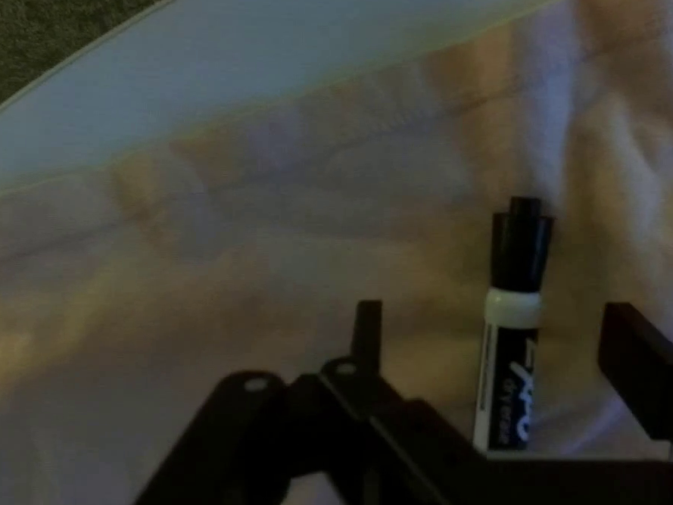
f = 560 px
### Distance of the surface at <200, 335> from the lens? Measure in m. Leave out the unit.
0.204

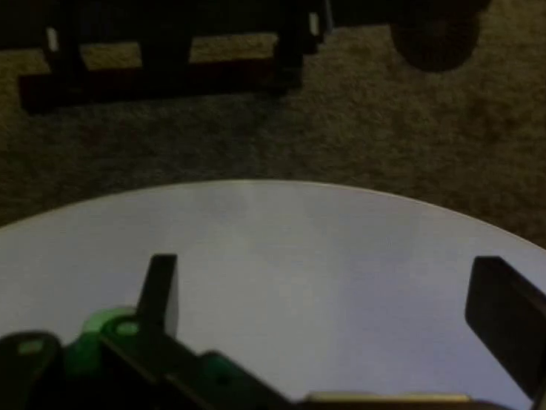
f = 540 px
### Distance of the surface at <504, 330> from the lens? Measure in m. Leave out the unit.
0.148

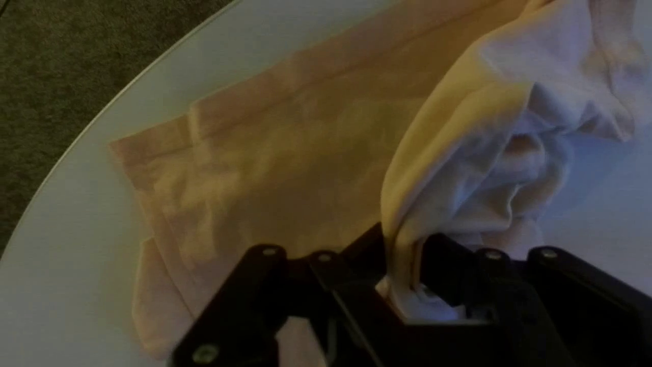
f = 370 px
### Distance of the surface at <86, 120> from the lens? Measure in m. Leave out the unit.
1.117

